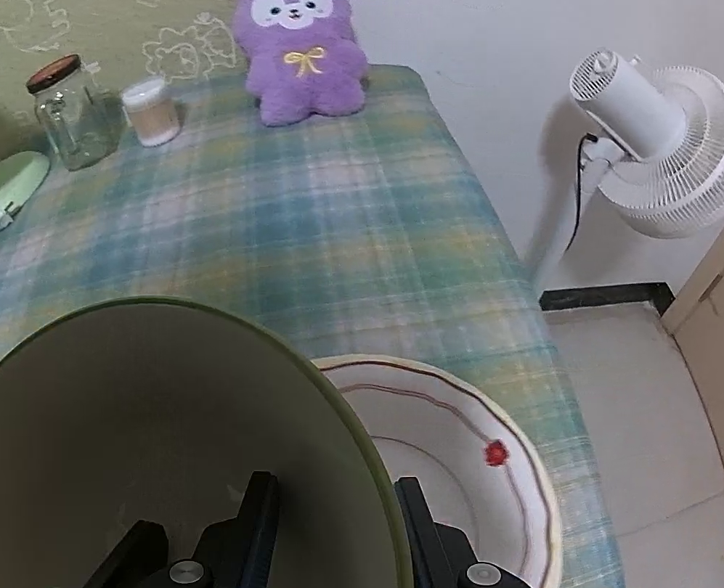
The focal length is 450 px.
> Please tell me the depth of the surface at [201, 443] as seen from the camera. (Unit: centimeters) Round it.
12
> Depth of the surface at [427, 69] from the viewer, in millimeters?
610
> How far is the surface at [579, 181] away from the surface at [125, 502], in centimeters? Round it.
67
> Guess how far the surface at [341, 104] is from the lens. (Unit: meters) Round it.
0.48
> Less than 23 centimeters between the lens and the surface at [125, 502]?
yes
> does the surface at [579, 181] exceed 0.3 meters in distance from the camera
yes
